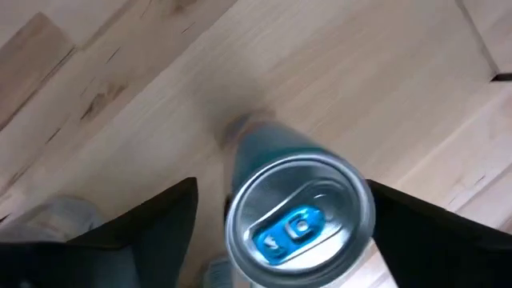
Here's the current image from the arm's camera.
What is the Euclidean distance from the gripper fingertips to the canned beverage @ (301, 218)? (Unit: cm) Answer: 2.2 centimeters
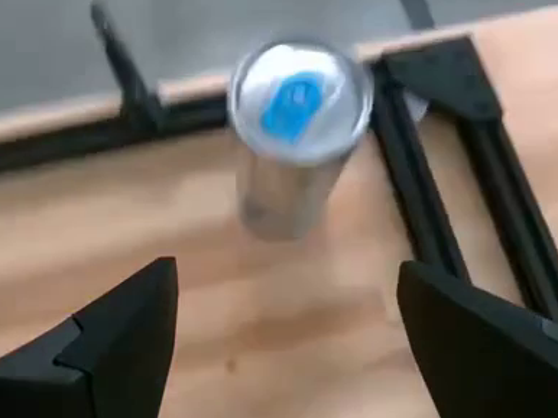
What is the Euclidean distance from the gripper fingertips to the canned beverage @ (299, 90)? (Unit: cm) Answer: 8.5 centimeters
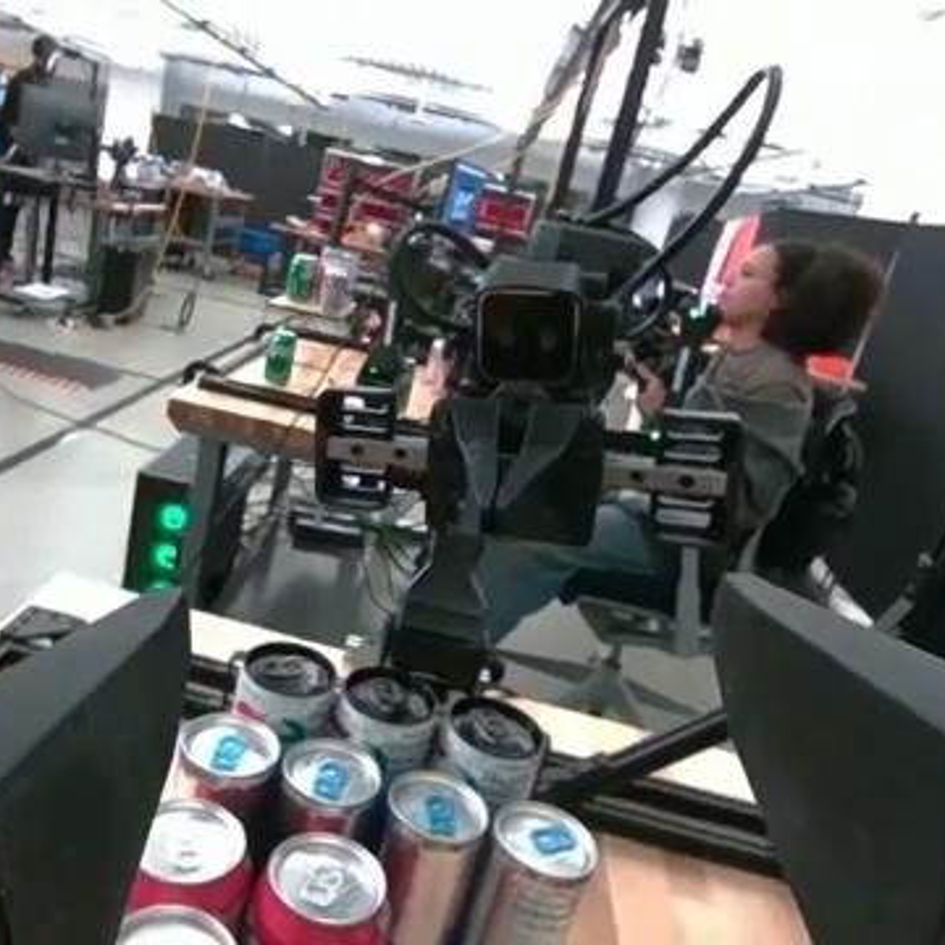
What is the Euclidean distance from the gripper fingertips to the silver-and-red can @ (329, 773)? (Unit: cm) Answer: 35.8 centimeters
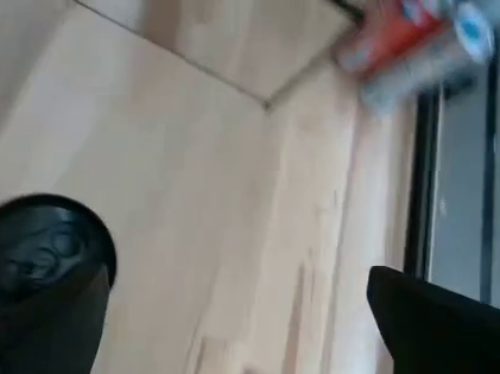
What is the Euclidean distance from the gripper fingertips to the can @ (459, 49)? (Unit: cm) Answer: 38.3 centimeters
